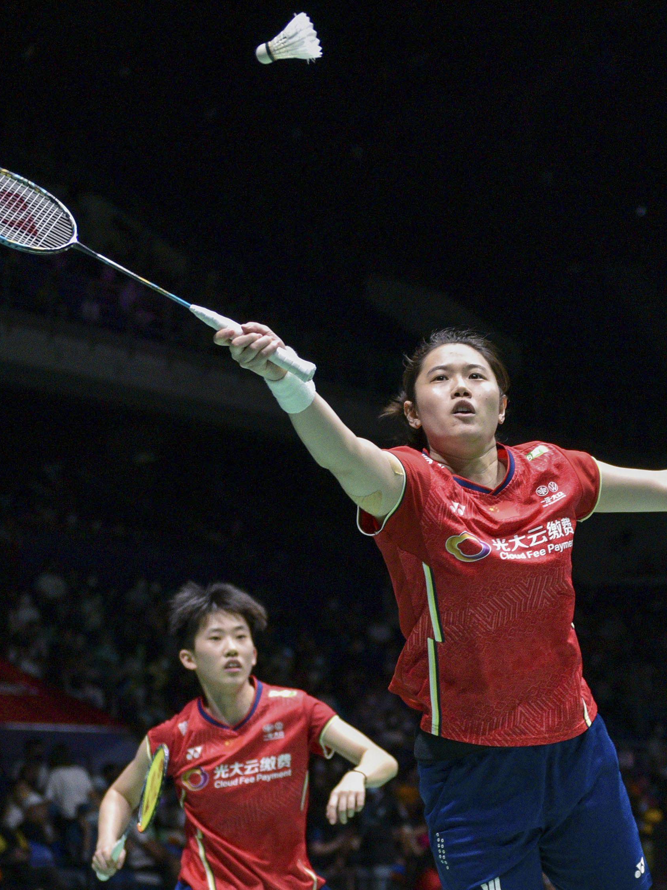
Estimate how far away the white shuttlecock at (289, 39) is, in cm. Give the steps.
Endpoints: (255, 50), (321, 50)
Real span ≈ 20.9 cm
Apparent span = 321 - 255 = 66 px
Focal length ≈ 1520 px
Depth = focal length × real span / apparent span = 1520 × 20.9 / 66 = 481.3 cm
